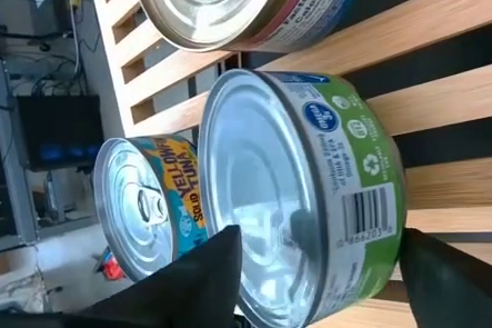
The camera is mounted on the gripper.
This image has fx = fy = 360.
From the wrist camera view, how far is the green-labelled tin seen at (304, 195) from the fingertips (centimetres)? Around 2.3 centimetres to the green-labelled tin seen at (304, 195).
